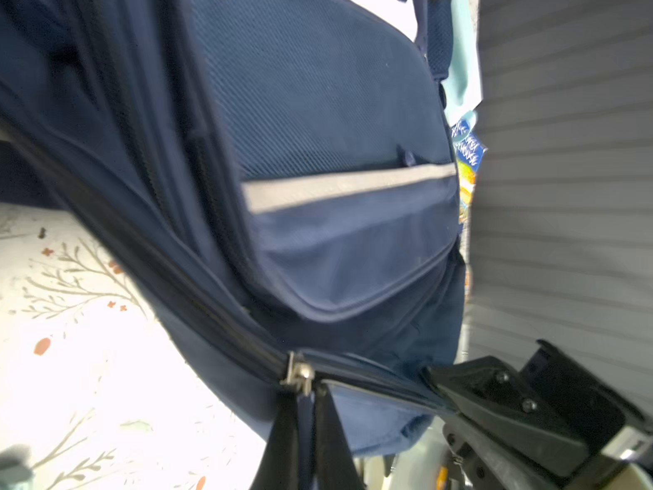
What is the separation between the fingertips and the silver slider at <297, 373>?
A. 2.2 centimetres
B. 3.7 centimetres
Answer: A
